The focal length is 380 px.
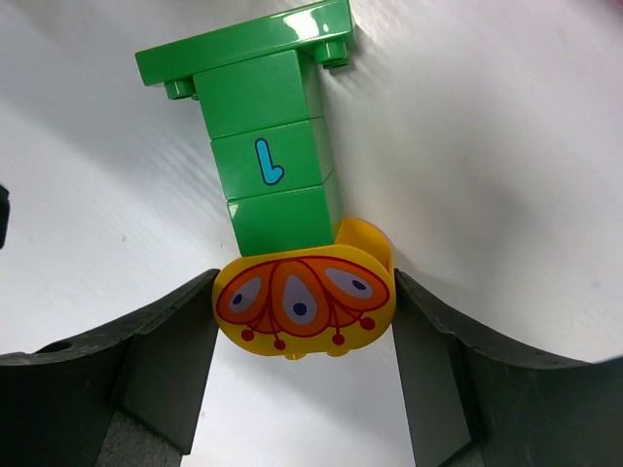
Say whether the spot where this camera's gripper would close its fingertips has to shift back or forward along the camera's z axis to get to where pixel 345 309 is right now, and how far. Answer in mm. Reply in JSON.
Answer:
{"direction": "back", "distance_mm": 25}

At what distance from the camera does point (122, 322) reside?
93 mm

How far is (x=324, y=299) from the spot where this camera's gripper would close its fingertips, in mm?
27

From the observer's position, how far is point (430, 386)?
3.57 inches

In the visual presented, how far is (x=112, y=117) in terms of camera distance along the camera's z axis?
150mm

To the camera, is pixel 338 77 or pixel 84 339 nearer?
pixel 84 339

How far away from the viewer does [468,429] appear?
68 millimetres

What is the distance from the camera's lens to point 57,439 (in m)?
0.060

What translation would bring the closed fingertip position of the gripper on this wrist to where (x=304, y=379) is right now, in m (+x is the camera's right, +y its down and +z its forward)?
(-0.002, 0.052, 0.031)

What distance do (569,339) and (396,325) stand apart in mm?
83

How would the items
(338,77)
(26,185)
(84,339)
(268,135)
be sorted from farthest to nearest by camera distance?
(26,185), (338,77), (268,135), (84,339)

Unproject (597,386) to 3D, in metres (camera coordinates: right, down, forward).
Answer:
(0.030, 0.017, 0.041)

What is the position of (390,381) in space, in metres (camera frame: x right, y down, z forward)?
(0.032, 0.069, 0.175)

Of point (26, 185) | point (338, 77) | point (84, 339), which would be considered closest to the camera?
point (84, 339)

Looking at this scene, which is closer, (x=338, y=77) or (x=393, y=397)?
(x=338, y=77)

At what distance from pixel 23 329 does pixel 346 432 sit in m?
0.171

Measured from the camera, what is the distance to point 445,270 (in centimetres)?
15.4

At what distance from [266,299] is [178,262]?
0.062 meters

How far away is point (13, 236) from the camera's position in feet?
0.572

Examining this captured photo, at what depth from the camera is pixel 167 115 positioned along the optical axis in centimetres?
14.7

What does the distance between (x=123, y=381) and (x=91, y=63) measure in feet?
0.413

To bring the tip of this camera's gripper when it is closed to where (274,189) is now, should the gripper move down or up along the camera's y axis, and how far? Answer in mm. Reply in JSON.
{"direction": "up", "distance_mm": 32}

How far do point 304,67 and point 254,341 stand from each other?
91 millimetres

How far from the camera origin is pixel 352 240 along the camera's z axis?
136mm

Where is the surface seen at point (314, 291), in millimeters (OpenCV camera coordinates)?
(-2, 20, 123)

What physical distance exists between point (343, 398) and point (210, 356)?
7.9cm

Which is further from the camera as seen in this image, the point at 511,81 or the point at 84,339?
the point at 511,81
